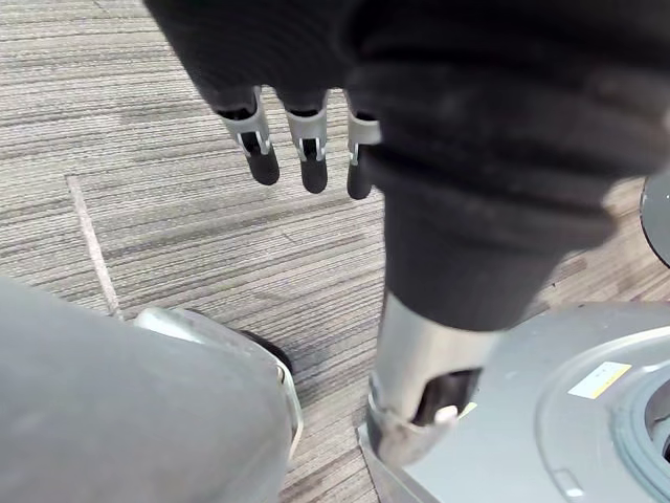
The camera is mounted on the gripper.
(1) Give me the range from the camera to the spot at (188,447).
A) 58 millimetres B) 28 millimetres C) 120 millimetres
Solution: C
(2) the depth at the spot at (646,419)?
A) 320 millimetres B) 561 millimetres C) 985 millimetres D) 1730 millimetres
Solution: A
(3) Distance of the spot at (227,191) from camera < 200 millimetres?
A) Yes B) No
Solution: B
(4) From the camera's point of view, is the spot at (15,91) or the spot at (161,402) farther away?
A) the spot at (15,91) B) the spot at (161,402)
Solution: A
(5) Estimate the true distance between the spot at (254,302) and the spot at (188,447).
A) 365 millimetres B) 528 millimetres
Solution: A
